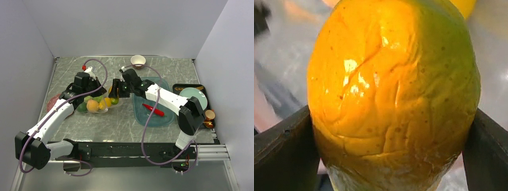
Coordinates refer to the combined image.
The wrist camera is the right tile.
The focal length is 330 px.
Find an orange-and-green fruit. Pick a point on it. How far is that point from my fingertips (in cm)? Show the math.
Where the fingertips would meet: pixel (391, 109), depth ≈ 14.9 cm
Orange-and-green fruit: pixel (393, 96), depth ≈ 9.4 cm
Forward = object depth - fingertip depth = 9.4 - 14.9 = -5.5 cm
Right of the fingertips ≈ 0.2 cm
Down from the fingertips ≈ -1.0 cm
Total distance = √(forward² + right² + down²) = √((-5.5)² + 0.2² + (-1.0)²) = 5.6 cm
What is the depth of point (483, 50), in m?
0.284
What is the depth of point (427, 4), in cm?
9.9
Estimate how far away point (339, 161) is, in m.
0.108
